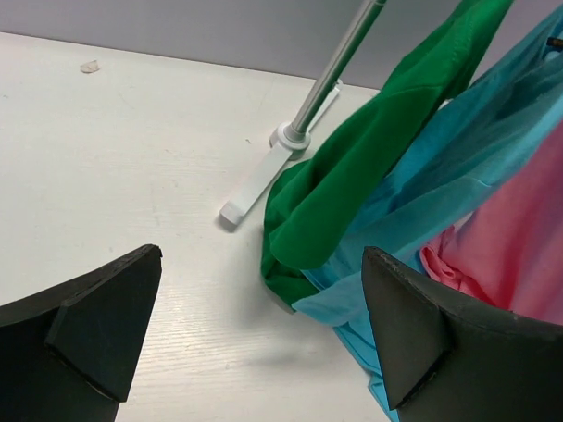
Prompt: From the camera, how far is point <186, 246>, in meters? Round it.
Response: 0.45 m.

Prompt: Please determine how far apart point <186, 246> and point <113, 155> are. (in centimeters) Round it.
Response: 17 cm.

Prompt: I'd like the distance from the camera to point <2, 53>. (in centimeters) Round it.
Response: 51 cm.

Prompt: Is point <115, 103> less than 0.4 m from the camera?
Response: No.

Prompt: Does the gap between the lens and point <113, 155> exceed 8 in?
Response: Yes.

